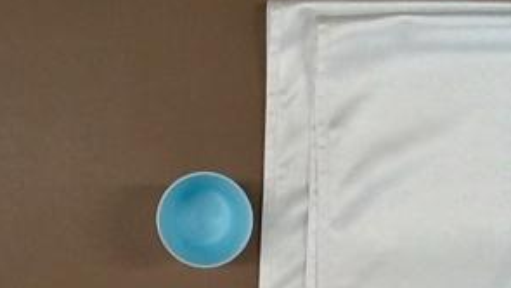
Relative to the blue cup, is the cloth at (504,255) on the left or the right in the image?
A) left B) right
B
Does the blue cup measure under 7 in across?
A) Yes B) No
A
